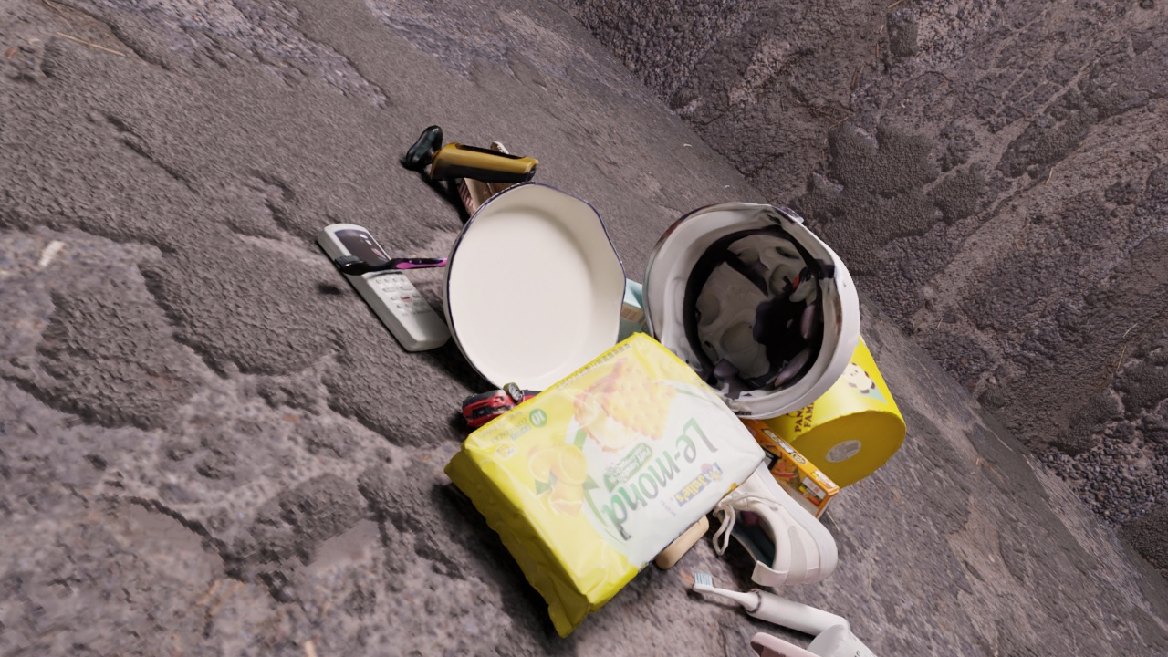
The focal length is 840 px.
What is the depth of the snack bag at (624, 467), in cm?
67.4
